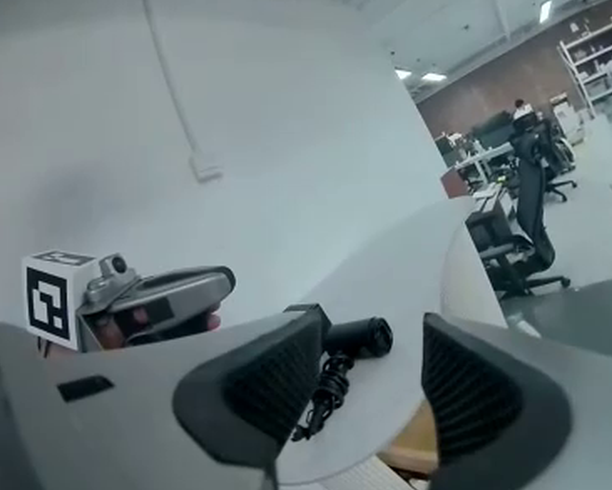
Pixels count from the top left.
In this photo, of pixel 387,96 and the tabletop at pixel 385,275, the more distant one is pixel 387,96.
Judging by eye, pixel 320,32 is 1.3 m from the camera.
Measured from the camera, pixel 561,191 is 2.0 m away.
Looking at pixel 147,89 and pixel 529,97, what sits nearer the lens is pixel 147,89.
